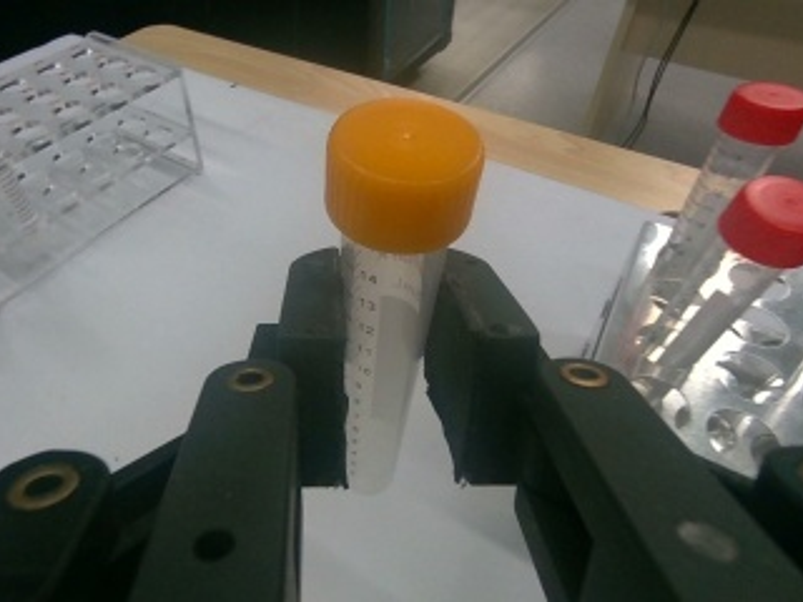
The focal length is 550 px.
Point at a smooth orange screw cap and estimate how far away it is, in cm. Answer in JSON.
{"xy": [402, 144], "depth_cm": 6.9}
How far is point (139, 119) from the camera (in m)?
0.324
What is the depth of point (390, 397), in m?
0.101
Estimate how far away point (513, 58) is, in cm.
205.0
